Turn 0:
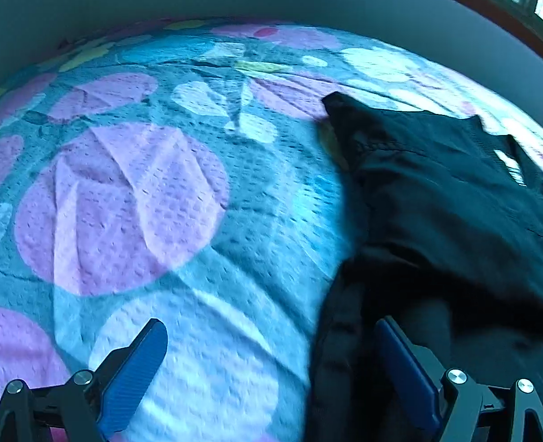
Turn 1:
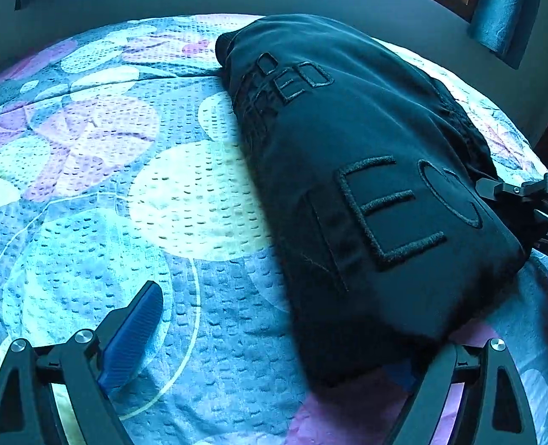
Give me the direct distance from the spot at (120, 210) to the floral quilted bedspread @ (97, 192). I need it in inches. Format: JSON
{"result_in": 1.0}
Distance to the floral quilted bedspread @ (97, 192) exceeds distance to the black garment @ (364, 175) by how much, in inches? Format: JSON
{"result_in": 2.0}
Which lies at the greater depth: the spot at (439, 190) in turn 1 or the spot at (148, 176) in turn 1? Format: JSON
{"result": "spot at (148, 176) in turn 1"}
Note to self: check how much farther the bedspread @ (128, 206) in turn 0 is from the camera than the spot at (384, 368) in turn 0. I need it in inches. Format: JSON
{"result_in": 2.3}
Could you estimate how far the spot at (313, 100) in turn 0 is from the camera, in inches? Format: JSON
{"result_in": 10.6}
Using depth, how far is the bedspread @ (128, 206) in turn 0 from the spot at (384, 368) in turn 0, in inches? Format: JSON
{"result_in": 6.3}
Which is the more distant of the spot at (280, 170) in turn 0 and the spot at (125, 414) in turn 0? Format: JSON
{"result": "spot at (280, 170) in turn 0"}
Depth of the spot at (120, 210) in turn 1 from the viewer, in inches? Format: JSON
{"result_in": 5.5}
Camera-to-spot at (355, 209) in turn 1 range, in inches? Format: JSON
{"result_in": 3.5}
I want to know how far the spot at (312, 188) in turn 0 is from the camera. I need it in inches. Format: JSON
{"result_in": 7.2}
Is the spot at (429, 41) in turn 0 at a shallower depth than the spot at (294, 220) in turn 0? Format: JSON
{"result": false}
